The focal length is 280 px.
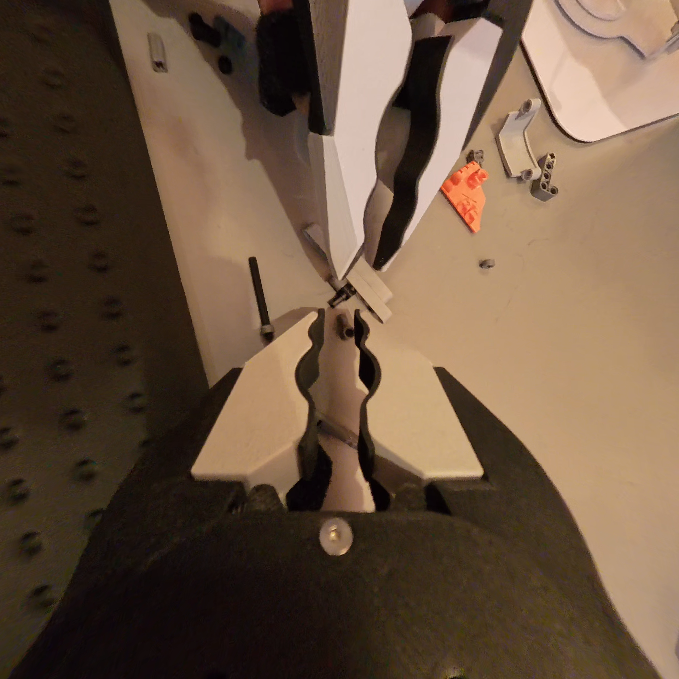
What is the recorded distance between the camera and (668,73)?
238 millimetres

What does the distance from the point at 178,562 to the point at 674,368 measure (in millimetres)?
329

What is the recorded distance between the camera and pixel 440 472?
0.064 metres

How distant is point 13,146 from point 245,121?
0.106 m

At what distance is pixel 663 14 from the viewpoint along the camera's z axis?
0.784ft

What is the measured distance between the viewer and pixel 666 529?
0.661 feet

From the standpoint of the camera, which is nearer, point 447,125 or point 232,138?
point 447,125

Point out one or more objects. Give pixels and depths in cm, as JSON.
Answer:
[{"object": "white tray", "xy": [606, 92], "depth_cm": 22.2}, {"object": "long black axle", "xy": [261, 297], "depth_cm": 15.5}, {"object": "small dark grey pin", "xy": [344, 327], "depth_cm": 16.8}, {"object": "L-beam", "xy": [545, 178], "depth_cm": 20.2}, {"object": "curved grey panel", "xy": [514, 143], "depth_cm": 20.2}, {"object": "perforated dark board", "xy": [73, 257], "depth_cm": 12.5}]

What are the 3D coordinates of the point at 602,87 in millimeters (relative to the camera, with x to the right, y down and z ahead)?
(205, -196, 222)

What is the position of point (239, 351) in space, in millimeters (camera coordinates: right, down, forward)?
(-54, 6, 155)

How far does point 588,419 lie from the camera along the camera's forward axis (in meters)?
0.197

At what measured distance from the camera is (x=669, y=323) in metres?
0.220

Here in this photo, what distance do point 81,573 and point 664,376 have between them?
332 millimetres

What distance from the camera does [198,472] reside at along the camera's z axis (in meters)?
0.063

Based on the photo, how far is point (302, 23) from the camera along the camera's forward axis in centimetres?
8.1

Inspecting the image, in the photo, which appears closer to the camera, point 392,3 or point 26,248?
point 392,3

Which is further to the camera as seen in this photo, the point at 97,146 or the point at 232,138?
the point at 232,138

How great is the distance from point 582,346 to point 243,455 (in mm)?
237
